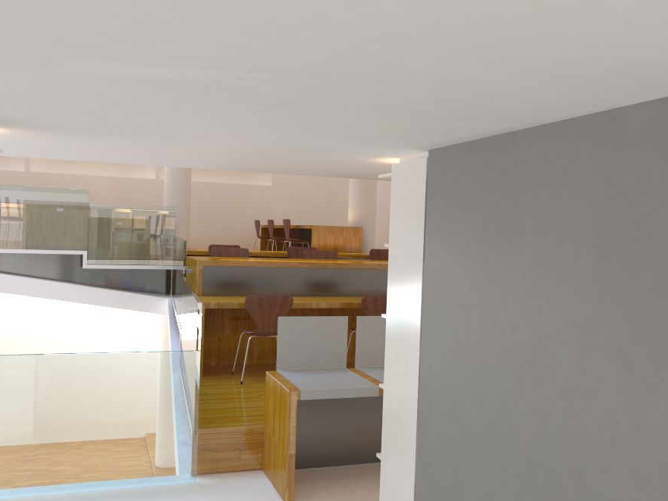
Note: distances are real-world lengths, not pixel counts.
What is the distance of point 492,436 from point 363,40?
1529 millimetres

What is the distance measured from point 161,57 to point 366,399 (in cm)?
327

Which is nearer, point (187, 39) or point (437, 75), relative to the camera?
point (187, 39)

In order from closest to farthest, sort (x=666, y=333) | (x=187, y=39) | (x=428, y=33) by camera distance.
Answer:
1. (x=428, y=33)
2. (x=187, y=39)
3. (x=666, y=333)

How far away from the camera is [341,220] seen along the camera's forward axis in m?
13.5

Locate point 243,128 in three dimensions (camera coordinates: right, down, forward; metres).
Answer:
(-0.32, -0.43, 2.34)

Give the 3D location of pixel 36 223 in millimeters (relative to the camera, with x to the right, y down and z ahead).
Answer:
(-3640, -334, 8164)

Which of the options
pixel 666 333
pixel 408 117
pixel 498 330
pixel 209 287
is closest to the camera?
pixel 666 333

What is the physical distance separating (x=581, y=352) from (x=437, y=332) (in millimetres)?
821

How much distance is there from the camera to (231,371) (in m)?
5.67

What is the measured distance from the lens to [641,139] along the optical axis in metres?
1.68

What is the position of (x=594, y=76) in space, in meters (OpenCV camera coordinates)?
(0.55, -0.37, 1.43)

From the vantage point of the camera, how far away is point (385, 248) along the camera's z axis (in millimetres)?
13328

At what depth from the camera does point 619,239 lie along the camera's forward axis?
1.75 m

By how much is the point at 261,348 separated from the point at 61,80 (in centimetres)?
457

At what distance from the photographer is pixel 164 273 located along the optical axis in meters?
9.06

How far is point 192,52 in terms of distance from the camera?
1.35 meters

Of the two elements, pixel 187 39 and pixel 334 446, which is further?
pixel 334 446

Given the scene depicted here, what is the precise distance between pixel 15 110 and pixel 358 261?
4.97 metres

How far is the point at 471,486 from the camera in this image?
2.39 meters

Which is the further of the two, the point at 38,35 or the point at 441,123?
the point at 441,123

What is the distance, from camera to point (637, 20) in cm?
106

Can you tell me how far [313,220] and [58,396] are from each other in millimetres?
9875
